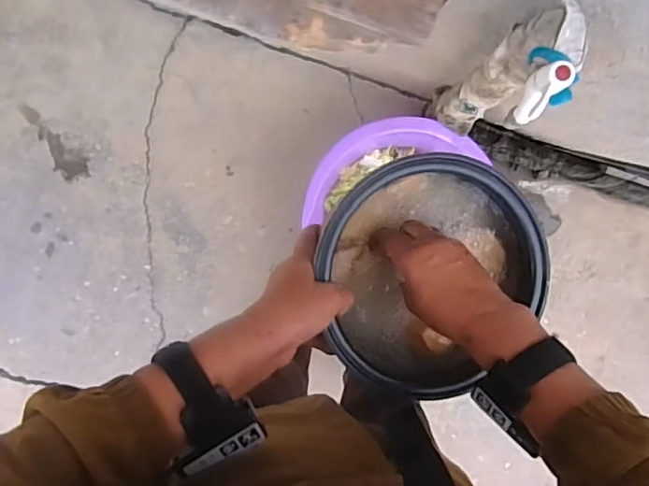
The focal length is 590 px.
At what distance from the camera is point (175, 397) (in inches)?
15.10

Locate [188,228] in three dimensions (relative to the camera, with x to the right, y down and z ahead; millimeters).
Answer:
(-293, -31, 1270)

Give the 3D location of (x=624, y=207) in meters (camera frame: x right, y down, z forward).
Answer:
(0.631, -0.076, 1.241)

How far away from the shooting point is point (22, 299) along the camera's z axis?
128.1 cm

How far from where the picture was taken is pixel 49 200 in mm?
1258

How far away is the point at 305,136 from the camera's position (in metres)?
1.264

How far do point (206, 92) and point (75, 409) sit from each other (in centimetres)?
98.4

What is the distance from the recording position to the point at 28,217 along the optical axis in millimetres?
1261

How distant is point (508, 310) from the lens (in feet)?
1.468

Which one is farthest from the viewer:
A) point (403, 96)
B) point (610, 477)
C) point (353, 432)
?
point (403, 96)

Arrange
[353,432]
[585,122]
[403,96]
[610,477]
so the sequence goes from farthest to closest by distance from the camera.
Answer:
[403,96] → [585,122] → [353,432] → [610,477]

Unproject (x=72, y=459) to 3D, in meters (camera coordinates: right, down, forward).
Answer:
(-0.144, 0.123, 0.336)

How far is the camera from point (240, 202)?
49.87 inches

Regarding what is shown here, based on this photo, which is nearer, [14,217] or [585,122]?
[585,122]

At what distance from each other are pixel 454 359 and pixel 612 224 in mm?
877

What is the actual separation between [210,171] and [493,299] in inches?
35.82

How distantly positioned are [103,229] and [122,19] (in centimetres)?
44.0

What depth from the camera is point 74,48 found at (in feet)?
4.041

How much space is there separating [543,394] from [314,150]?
93.4 cm

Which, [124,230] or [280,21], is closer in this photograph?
[280,21]

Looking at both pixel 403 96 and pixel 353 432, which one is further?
pixel 403 96

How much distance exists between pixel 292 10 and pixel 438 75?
0.688 meters

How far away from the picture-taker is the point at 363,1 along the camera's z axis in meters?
0.366
